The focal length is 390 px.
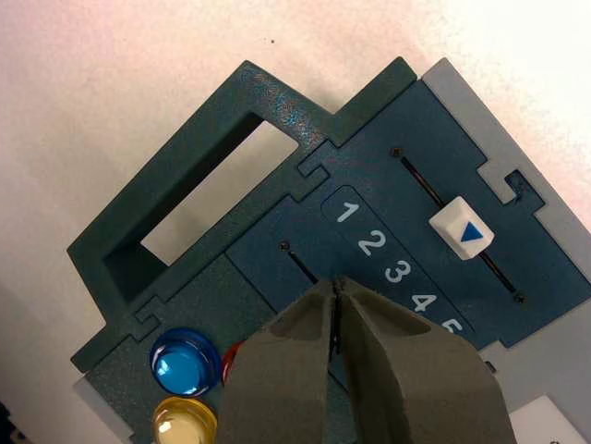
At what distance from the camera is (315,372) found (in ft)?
0.239

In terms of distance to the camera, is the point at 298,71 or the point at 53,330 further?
the point at 53,330

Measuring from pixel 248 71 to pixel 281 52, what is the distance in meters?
0.091

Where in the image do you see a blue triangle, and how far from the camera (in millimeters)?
(475, 231), 126 millimeters

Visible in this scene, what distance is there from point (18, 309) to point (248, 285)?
9.58 inches

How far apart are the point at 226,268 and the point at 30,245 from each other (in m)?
0.208

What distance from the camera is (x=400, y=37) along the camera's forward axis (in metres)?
0.212

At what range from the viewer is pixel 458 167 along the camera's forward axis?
137 millimetres

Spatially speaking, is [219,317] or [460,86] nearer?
[460,86]

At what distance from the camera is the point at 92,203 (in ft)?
0.900

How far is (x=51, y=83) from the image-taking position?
262mm

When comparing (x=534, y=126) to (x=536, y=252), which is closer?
(x=536, y=252)

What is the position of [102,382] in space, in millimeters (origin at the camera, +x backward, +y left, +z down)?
(-191, 92, 77)

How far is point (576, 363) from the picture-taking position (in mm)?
144

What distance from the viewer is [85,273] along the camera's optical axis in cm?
18.0

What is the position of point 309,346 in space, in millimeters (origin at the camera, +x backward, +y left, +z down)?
(-83, -3, 26)

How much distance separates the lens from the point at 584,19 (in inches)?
7.55

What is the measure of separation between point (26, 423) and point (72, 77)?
281mm
